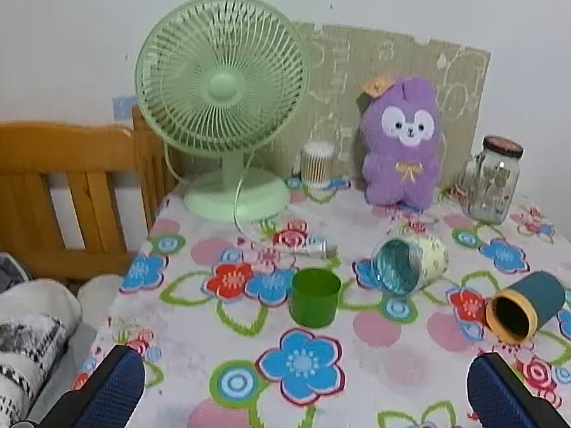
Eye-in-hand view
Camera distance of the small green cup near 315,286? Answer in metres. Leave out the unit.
0.420
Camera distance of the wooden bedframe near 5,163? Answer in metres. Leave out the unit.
0.627
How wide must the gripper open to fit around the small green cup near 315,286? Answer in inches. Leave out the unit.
1.9
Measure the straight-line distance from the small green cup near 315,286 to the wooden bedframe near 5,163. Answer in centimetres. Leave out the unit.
69.7
